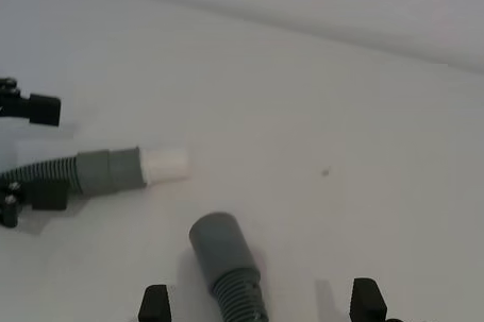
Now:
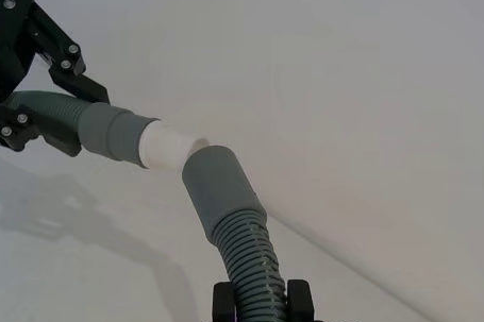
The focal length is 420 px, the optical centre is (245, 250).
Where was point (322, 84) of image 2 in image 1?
out of view
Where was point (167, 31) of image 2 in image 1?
out of view
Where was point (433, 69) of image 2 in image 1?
out of view
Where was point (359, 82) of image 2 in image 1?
out of view
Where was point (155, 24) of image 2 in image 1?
out of view
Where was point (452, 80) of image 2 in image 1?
out of view
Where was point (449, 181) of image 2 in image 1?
out of view
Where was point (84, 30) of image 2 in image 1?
out of view
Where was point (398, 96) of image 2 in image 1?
out of view
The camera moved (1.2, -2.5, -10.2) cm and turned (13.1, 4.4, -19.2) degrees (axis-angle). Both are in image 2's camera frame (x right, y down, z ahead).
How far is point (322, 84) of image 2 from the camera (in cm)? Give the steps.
Match in image 1: out of view, so can't triangulate
Depth ≈ 38.3 cm
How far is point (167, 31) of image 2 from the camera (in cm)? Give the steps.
Match in image 1: out of view, so can't triangulate
Depth ≈ 44.8 cm
